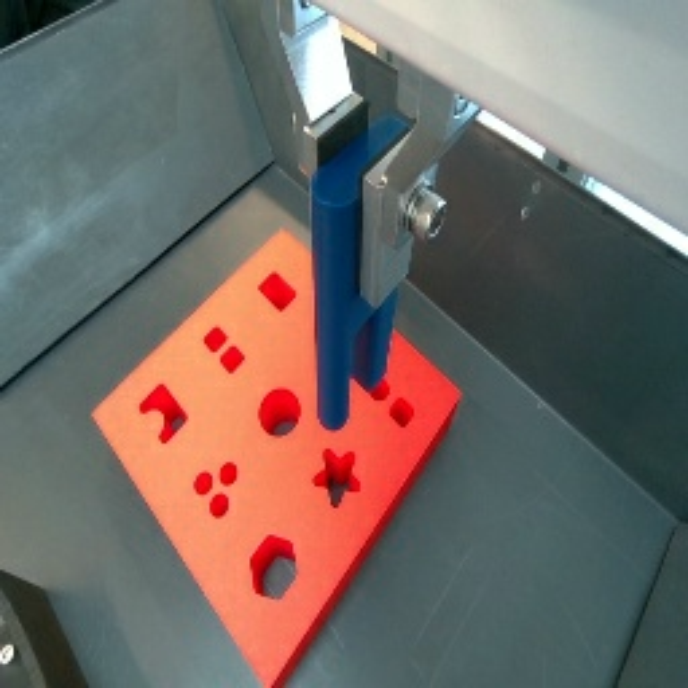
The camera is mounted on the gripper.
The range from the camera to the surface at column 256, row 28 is 51 cm.
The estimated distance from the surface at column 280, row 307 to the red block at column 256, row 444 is 13 cm.
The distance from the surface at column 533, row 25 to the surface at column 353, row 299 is 9 cm.
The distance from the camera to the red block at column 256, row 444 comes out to 35 cm.
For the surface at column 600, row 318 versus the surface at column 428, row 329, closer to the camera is the surface at column 600, row 318.
